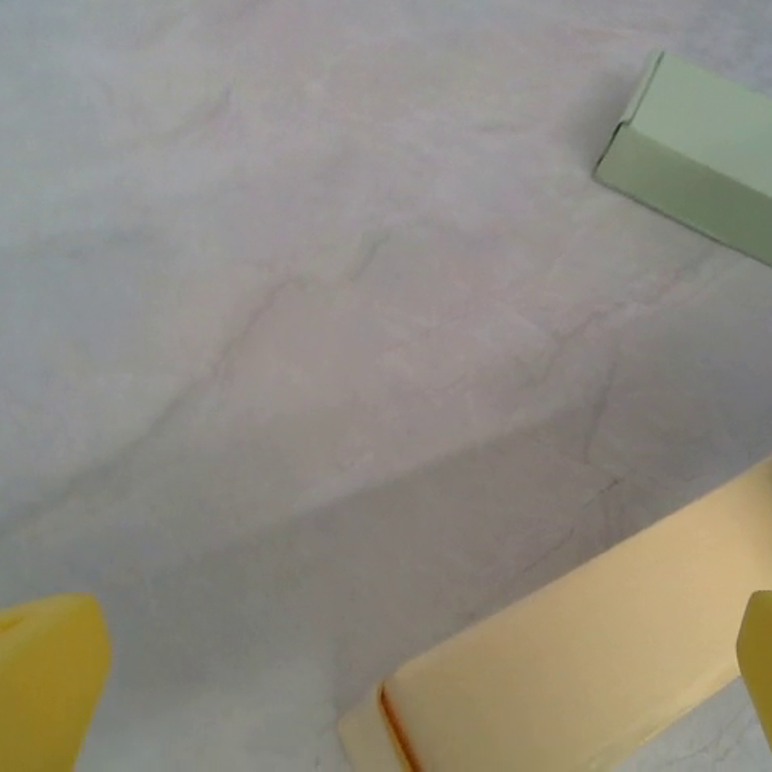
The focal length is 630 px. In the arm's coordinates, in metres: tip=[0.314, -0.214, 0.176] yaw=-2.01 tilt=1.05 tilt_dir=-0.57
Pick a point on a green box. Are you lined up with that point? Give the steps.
Green box: at (756, 176)
Where the gripper would land if lowered vertically: (324, 726)
Offset right in the picture ~ 0.231 m
Offset up in the picture ~ 0.285 m
Picture right, in the arm's axes = (cos(yaw), sin(yaw)) = (cos(-2.01), sin(-2.01)) = (-0.425, -0.905)
Picture up, in the arm's axes = (-sin(yaw), cos(yaw)) = (0.905, -0.425)
Move = offset right * picture right + offset up * picture up = 0.231 * (-0.425, -0.905) + 0.285 * (0.905, -0.425) = (0.160, -0.330) m
Goal = tip + move = (0.314, -0.214) + (0.160, -0.330) = (0.474, -0.544) m
Distance to move = sqrt(0.160**2 + (-0.330)**2) = 0.367 m
Lined up (within 0.02 m)? 0.367 >= 0.02, so no
